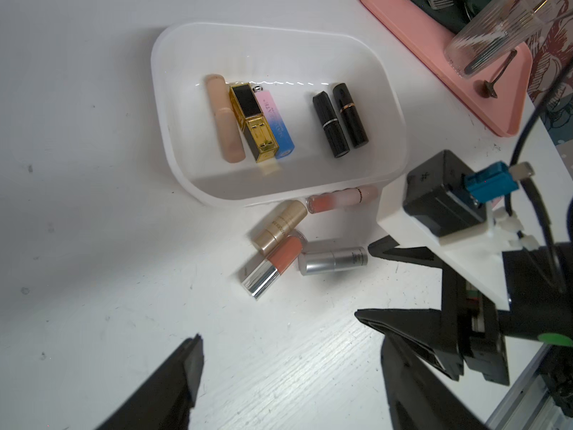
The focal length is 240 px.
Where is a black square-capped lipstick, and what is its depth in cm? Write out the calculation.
Pixel: (322, 100)
Opposite edges: (318, 93), (342, 155)
Apparent span = sqrt((342 - 318)^2 + (155 - 93)^2) = 66 px
Actual span: about 7.8 cm
Depth = focal length * actual span / apparent span = 240 * 7.8 / 66 = 28.4 cm
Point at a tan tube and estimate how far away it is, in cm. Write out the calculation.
Pixel: (226, 124)
Opposite edges: (211, 74), (236, 162)
Apparent span = sqrt((236 - 211)^2 + (162 - 74)^2) = 91 px
Actual span: about 9.1 cm
Depth = focal length * actual span / apparent span = 240 * 9.1 / 91 = 24.0 cm
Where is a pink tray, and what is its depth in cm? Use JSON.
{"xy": [424, 36], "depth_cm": 42.5}
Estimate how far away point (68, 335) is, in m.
0.188
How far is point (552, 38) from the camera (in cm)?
50.5
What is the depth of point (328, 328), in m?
0.257
